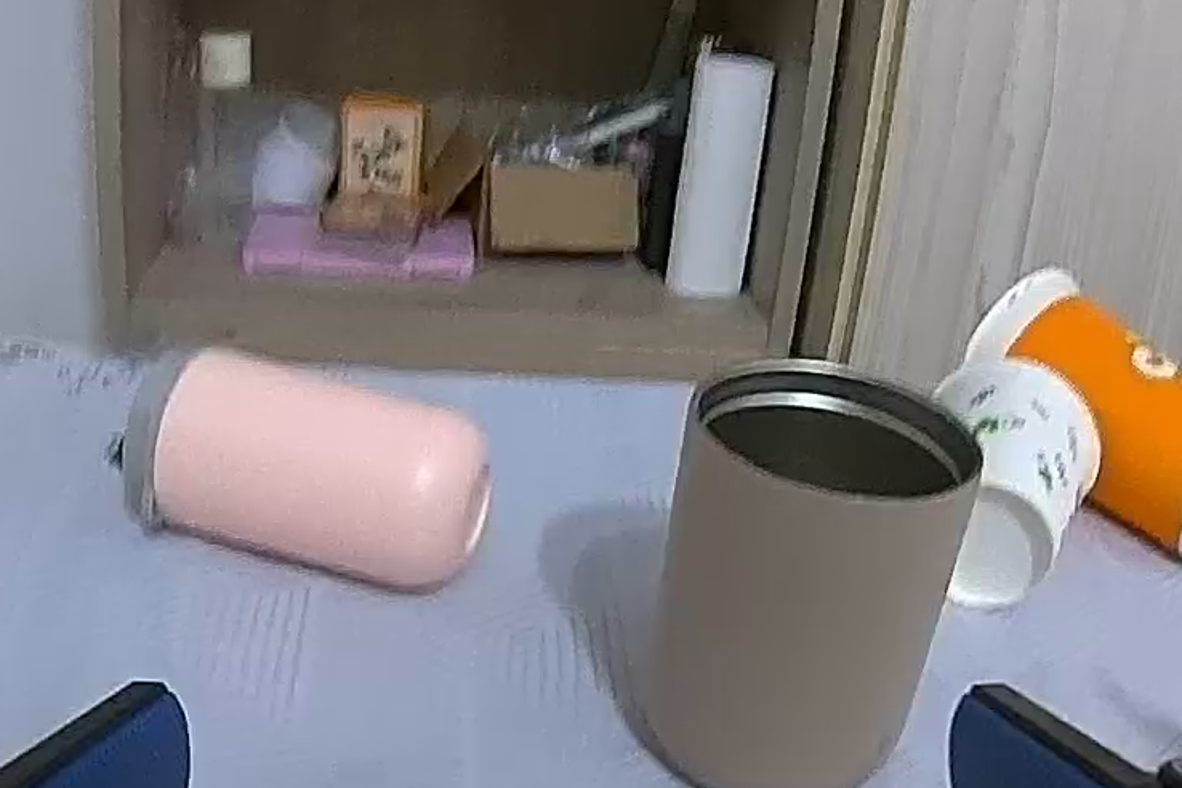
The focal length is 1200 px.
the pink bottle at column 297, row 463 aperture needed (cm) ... 6.0
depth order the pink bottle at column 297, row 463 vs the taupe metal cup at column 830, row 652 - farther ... pink bottle
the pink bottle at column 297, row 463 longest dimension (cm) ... 12.4
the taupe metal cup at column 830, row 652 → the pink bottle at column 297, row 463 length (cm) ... 18.0
